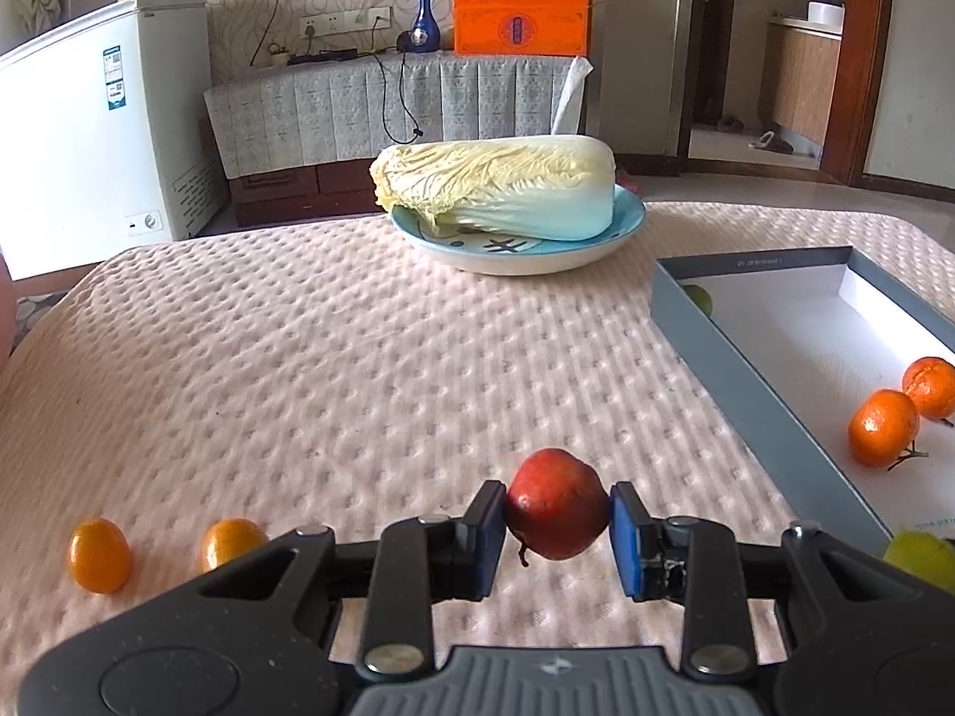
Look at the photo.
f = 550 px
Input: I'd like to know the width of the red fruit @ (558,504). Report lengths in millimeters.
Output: For the red fruit @ (558,504), the width is 27 mm.
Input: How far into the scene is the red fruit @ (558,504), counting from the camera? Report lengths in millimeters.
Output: The range from the camera to the red fruit @ (558,504) is 138 mm.
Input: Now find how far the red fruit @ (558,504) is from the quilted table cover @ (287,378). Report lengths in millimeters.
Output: As the crow flies, the quilted table cover @ (287,378) to the red fruit @ (558,504) is 224 mm.
